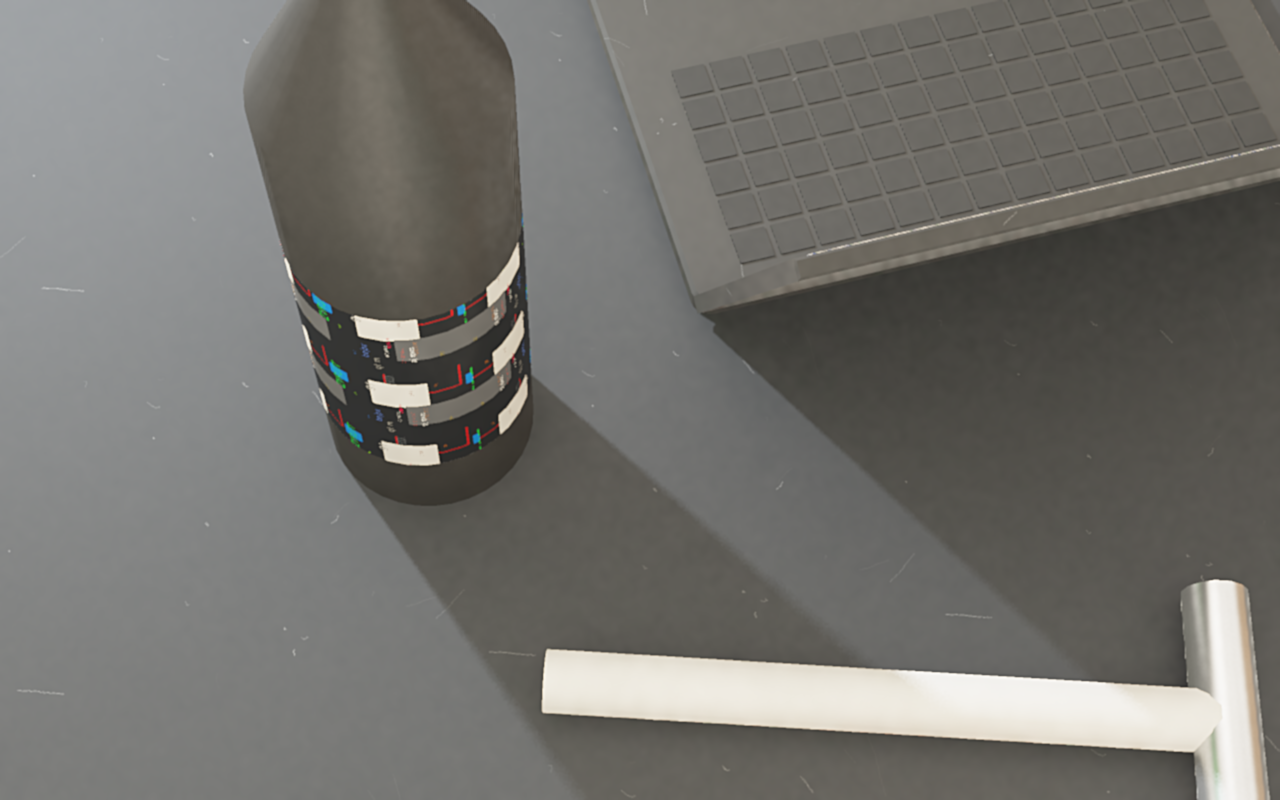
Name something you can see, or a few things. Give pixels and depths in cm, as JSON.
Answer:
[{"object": "laptop", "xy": [927, 125], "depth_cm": 88.0}]

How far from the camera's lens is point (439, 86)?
22.85 inches

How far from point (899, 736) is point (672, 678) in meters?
0.097

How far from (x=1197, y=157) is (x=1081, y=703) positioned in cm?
28.3

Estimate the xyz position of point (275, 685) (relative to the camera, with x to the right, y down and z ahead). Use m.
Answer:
(-0.147, 0.115, 0.759)

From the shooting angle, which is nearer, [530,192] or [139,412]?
[139,412]

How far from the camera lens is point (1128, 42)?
2.973ft

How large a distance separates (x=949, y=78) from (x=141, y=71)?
385mm

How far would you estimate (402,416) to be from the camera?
2.377 feet

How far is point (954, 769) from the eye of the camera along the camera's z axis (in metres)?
0.749

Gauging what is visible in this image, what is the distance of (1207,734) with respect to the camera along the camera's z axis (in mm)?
735

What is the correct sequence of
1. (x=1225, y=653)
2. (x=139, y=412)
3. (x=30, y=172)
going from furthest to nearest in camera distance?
1. (x=30, y=172)
2. (x=139, y=412)
3. (x=1225, y=653)

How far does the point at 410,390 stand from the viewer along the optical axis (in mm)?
706

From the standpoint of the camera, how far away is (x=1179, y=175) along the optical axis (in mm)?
667

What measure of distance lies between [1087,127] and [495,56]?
0.377m

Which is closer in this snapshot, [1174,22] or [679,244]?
[679,244]

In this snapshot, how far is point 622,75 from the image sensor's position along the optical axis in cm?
89.1

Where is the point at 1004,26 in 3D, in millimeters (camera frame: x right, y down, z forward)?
(176, -180, 909)
